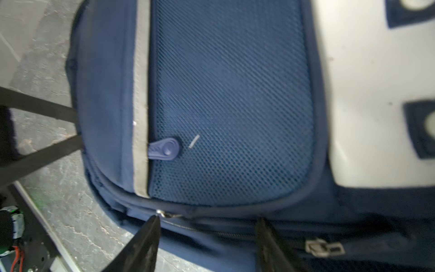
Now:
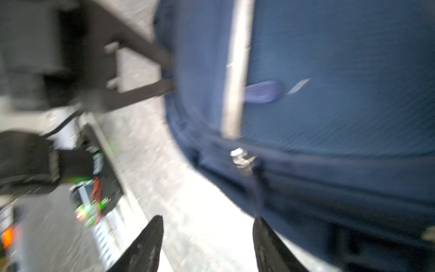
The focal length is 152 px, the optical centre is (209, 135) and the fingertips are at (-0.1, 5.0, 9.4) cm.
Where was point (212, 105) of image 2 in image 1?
[123, 164]
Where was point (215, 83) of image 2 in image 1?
[123, 141]
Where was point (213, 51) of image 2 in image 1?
[118, 109]
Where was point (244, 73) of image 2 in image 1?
[146, 131]
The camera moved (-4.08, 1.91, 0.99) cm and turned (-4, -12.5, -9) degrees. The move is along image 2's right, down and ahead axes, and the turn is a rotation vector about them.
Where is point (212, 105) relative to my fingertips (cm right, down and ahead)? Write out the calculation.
In image 1: (123, 164)
Lens distortion: small
Corrected for the turn = (123, 164) rotated by (4, 12.5, 9) degrees = (161, 141)
Disparity in x = 161 - 212 = -51 px
Pixels from centre = 161 - 209 = -48 px
Depth = (focal length × move right - pixels from centre × move ahead) / disparity = (152 × (-4.08) - (-48) × 0.99) / (-51) = (-620.16 - (-47.52)) / (-51) = -572.64 / (-51) = 11.2 cm
Right of the camera = (x - centre x) × depth / focal length = (212 - 209) × 11.2 / 152 = 0.2 cm
Down from the camera = (y - centre y) × depth / focal length = (105 - 135) × 11.2 / 152 = -2.2 cm
Offset = (right, down, depth) - fingertips = (0.2, -2.2, 11.2) - (-0.1, 5.0, 9.4) = (0.3, -7.2, 1.8) cm
Between the fingers? no
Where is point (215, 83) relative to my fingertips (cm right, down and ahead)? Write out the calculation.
In image 1: (123, 141)
Lens distortion: small
Corrected for the turn = (123, 141) rotated by (4, 12.5, 9) degrees = (163, 120)
Disparity in x = 163 - 215 = -52 px
Pixels from centre = 163 - 209 = -46 px
Depth = (focal length × move right - pixels from centre × move ahead) / disparity = (152 × (-4.08) - (-46) × 0.99) / (-52) = (-620.16 - (-45.54)) / (-52) = -574.62 / (-52) = 11.1 cm
Right of the camera ≈ 0.4 cm
Down from the camera ≈ -3.5 cm
Offset = (right, down, depth) - fingertips = (0.4, -3.5, 11.1) - (-0.1, 5.0, 9.4) = (0.5, -8.5, 1.7) cm
Between the fingers? no
